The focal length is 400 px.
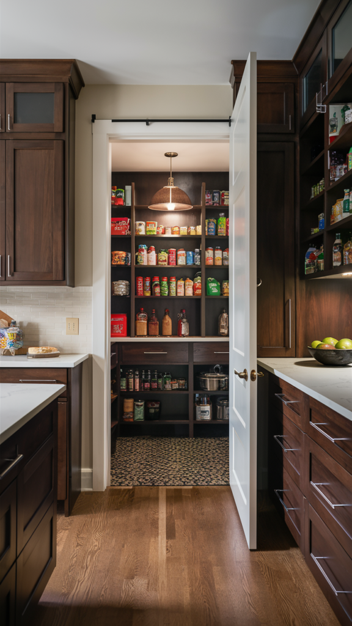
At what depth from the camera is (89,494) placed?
2.66 meters

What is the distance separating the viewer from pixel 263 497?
2600mm

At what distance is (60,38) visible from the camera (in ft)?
7.50

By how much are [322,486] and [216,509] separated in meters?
1.08

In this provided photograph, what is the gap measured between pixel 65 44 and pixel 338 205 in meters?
1.81

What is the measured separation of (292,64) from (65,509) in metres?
3.07

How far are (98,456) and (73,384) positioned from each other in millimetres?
599

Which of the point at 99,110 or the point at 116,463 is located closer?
the point at 99,110

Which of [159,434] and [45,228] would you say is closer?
[45,228]

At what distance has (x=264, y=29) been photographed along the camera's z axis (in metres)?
2.19

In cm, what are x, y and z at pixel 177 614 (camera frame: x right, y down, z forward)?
(1, 120, 160)

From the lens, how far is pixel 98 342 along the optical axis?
2.70 metres

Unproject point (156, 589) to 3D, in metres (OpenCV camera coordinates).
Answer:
(-0.08, 1.20, 1.75)

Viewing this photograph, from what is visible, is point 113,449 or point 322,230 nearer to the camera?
point 322,230

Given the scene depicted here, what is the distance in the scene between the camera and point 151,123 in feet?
8.83

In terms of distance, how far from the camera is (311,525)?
1718 mm

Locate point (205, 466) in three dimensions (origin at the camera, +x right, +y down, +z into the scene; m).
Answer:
(0.23, 1.21, 3.16)

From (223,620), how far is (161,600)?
10.8 inches

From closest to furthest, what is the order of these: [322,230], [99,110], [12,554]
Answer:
[12,554] < [322,230] < [99,110]

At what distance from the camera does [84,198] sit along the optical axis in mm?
2699

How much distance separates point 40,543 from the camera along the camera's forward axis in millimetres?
1484

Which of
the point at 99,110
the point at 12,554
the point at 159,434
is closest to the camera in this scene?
the point at 12,554

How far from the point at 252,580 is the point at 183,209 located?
283cm
